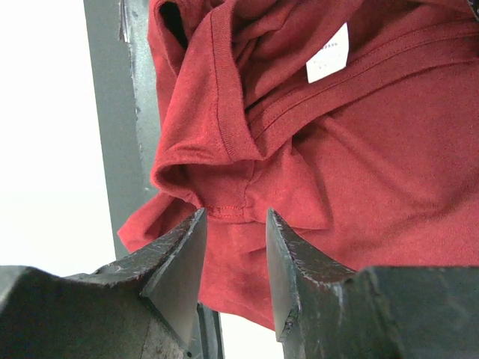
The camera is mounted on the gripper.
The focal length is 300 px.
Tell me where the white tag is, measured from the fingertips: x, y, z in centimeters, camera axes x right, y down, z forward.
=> (6.5, -10.1, 5.7)
